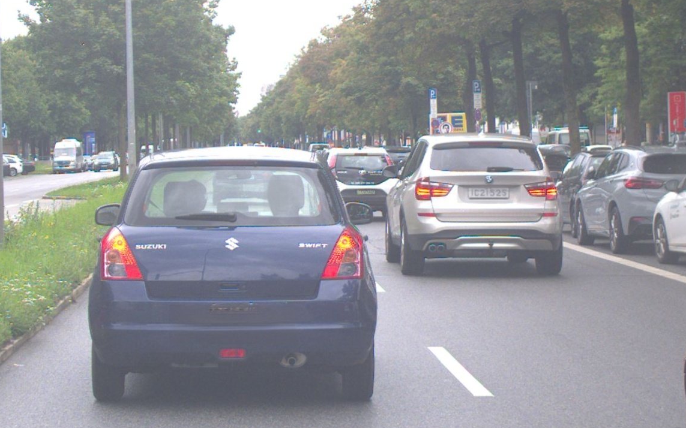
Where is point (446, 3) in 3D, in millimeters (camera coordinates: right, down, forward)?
(3053, -6194, 60926)

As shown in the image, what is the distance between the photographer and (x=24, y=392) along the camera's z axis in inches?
508

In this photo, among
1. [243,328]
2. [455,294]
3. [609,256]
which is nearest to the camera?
[243,328]

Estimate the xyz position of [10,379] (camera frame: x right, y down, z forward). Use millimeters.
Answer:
(-2170, 1075, 13380)

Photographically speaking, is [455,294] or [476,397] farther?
[455,294]

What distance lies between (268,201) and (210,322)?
72 cm

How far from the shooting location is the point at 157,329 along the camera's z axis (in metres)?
11.1

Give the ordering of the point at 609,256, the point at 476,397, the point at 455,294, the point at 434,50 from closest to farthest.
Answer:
the point at 476,397
the point at 455,294
the point at 609,256
the point at 434,50

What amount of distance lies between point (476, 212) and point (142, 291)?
39.6 feet

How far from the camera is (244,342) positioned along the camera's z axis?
11.1m

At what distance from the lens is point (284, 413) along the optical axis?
11807mm

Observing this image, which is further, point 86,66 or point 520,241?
point 86,66

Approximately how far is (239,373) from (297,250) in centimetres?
73

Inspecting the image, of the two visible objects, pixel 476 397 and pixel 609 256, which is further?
pixel 609 256

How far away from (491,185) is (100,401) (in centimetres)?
1200

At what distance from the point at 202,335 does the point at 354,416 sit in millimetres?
1080

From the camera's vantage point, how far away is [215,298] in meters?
11.1

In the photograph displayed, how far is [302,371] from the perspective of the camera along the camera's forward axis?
1110 centimetres

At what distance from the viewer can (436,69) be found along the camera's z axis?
7580 centimetres

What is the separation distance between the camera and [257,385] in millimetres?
11643

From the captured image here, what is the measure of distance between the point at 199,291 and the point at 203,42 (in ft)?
202

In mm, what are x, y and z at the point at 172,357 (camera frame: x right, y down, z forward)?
(-918, 768, 11063)

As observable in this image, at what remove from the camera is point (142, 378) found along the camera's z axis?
11132 mm
